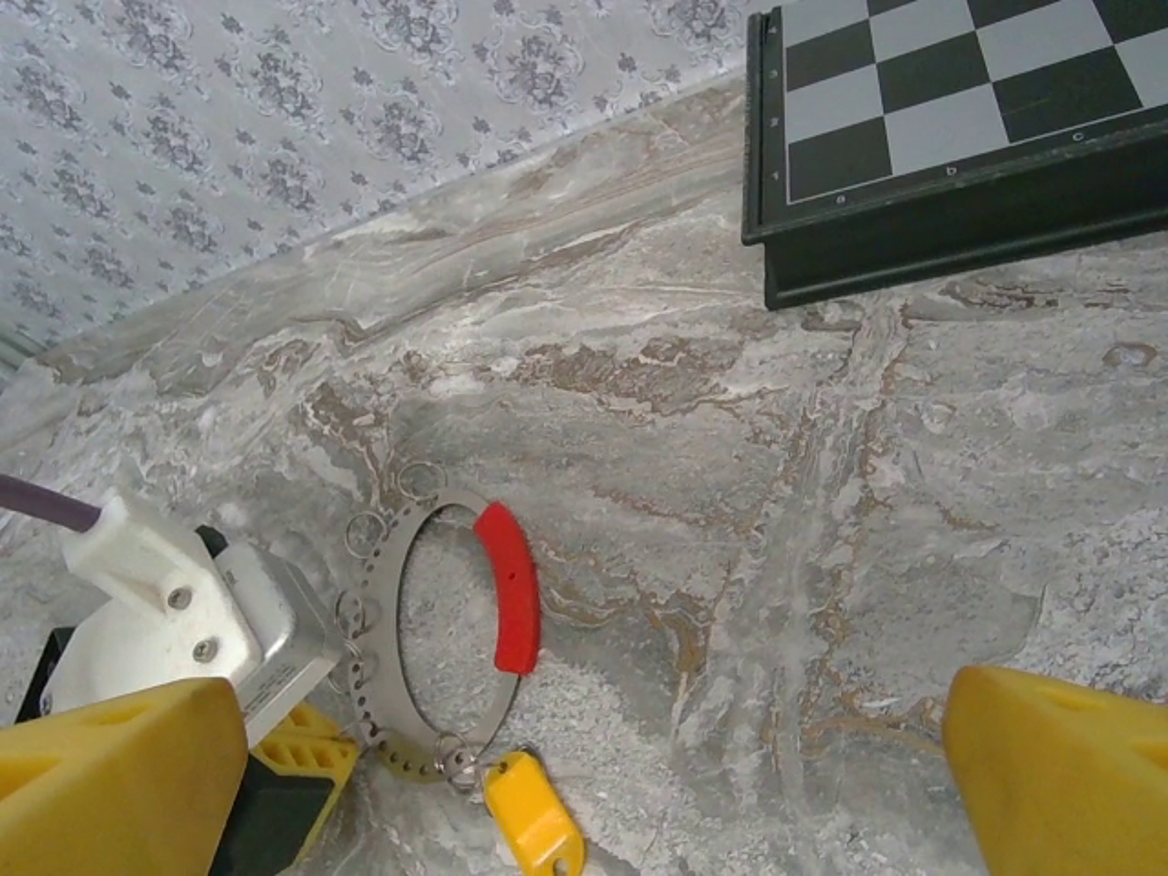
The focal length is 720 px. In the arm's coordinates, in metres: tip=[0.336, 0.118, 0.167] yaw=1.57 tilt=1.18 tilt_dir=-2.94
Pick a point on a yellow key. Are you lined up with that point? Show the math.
Yellow key: pixel (533, 816)
Where the gripper would land if lowered vertically: (833, 870)
Error right in the picture ≈ -0.092 m
Error up in the picture ≈ 0.022 m
Picture right, in the arm's axes = (cos(yaw), sin(yaw)) = (cos(1.57), sin(1.57)) = (0.001, 1.000)
Picture up, in the arm's axes = (-sin(yaw), cos(yaw)) = (-1.000, 0.001)
Move = error right · picture right + error up · picture up = -0.092 · (0.001, 1.000) + 0.022 · (-1.000, 0.001) = (-0.022, -0.092) m
New position = tip + move = (0.336, 0.118) + (-0.022, -0.092) = (0.314, 0.026) m
Distance to move = √((-0.022)² + (-0.092)²) = 0.095 m
Lined up (within 0.02 m)? 0.095 ≥ 0.02, so no
